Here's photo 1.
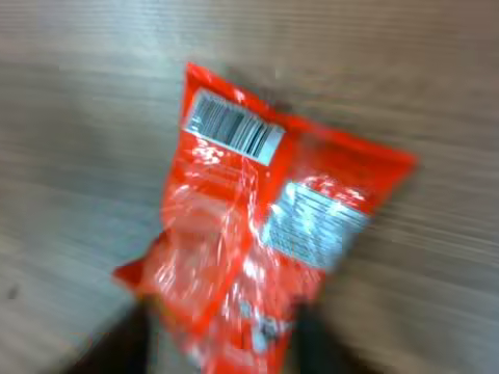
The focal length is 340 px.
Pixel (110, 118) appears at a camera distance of 201 millimetres.
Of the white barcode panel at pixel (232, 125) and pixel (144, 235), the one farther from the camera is pixel (144, 235).
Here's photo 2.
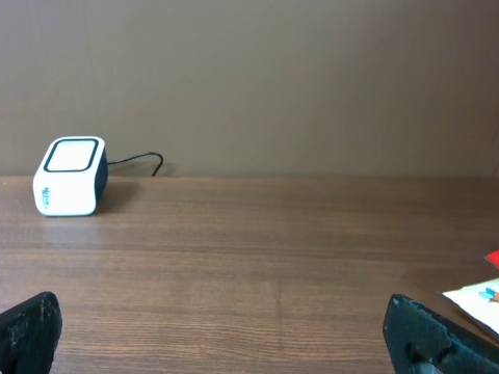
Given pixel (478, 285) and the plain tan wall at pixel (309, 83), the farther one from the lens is the plain tan wall at pixel (309, 83).
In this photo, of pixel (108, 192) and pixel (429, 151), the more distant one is pixel (429, 151).
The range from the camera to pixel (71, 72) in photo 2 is 548 millimetres.
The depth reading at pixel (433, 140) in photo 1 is 159 millimetres.
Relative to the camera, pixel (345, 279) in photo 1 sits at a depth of 185 millimetres.
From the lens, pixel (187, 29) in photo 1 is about 176 millimetres away.
